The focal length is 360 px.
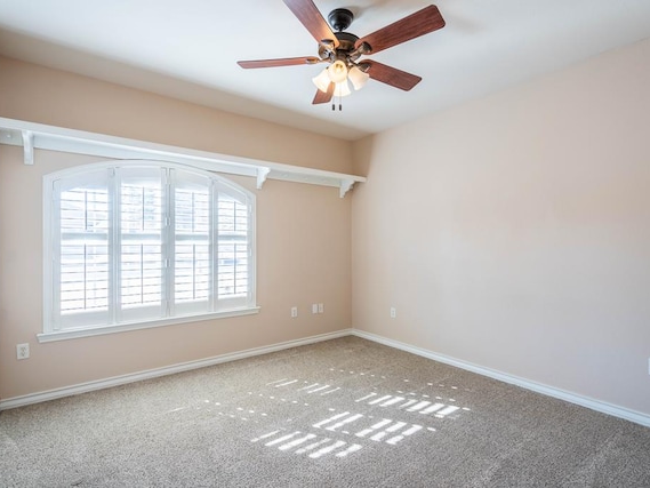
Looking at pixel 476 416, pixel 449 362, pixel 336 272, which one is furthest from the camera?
pixel 336 272

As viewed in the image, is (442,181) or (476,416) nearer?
(476,416)

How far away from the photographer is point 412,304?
14.5 ft

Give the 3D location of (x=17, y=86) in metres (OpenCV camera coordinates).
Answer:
(-2.51, -1.29, 2.99)

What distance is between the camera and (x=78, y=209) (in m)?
3.23

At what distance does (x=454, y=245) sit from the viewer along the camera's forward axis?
157 inches

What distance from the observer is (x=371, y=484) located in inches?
79.1

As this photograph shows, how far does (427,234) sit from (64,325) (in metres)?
3.71

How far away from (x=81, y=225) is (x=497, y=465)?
12.1 feet

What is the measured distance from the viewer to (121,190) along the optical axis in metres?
3.43

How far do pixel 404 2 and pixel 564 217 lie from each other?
7.16 ft

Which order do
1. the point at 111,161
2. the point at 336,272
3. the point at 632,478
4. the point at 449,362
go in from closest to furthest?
the point at 632,478 → the point at 111,161 → the point at 449,362 → the point at 336,272

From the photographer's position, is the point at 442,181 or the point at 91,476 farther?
the point at 442,181

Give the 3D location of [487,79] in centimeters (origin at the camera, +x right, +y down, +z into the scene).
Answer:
(147, -149, 330)

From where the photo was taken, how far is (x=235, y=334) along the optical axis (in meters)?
4.16

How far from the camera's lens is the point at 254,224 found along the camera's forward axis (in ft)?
14.1

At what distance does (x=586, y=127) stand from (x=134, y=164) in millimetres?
3999

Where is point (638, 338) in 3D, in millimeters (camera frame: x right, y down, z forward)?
(2339, 709, 2720)

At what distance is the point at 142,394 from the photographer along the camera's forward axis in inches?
125

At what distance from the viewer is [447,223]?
13.3 feet

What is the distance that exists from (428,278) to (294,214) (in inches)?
71.9

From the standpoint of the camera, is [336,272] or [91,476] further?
[336,272]

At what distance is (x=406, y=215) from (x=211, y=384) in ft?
9.38
